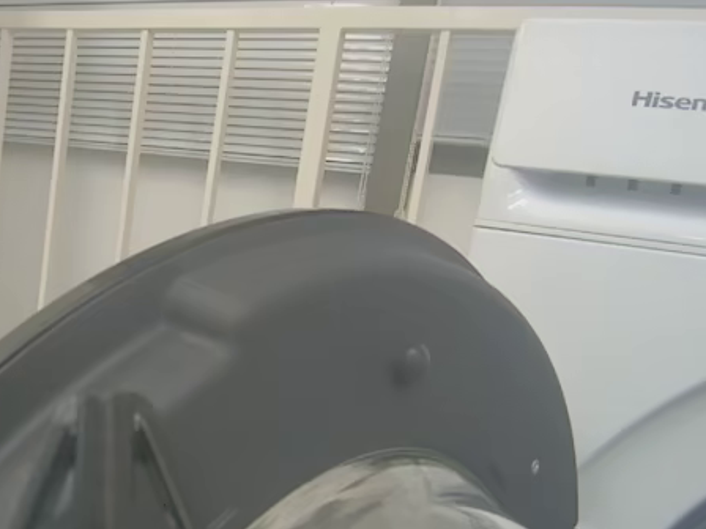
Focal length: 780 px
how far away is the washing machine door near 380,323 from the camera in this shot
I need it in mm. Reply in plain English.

239mm.

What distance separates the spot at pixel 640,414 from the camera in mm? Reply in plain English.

About 479mm from the camera.

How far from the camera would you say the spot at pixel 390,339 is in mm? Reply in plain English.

I'd estimate 244mm.

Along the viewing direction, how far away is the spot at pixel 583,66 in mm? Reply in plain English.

484mm.

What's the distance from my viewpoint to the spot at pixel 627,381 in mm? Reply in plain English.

Around 477mm.

